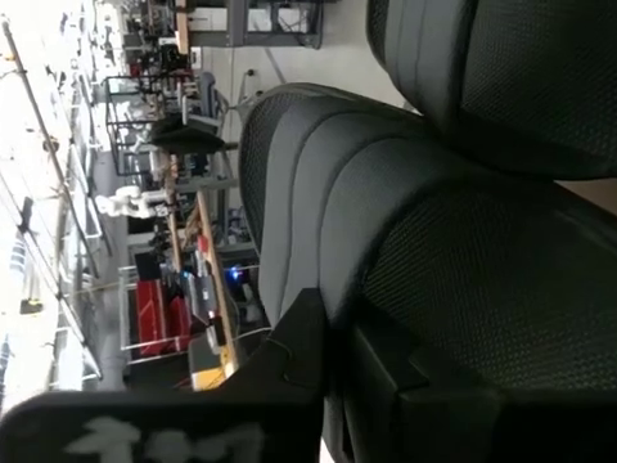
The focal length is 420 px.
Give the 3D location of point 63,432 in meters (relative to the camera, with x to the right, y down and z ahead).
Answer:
(-0.021, 0.017, 0.034)

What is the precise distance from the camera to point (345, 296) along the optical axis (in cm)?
8.9

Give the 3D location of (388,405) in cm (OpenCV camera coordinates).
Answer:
(1.2, 2.6, 6.2)

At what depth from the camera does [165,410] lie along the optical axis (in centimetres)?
3.4

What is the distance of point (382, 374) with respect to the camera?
0.065 m

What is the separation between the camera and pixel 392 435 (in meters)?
0.062

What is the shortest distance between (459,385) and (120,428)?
0.046 meters

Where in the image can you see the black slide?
[454,257]

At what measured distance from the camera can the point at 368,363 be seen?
0.072 meters

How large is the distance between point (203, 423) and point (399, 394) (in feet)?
0.108

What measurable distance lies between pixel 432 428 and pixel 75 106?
503.2cm

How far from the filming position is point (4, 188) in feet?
12.284

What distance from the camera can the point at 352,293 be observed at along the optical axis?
0.290 feet

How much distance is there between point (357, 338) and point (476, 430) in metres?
0.039

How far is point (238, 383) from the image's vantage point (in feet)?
0.189
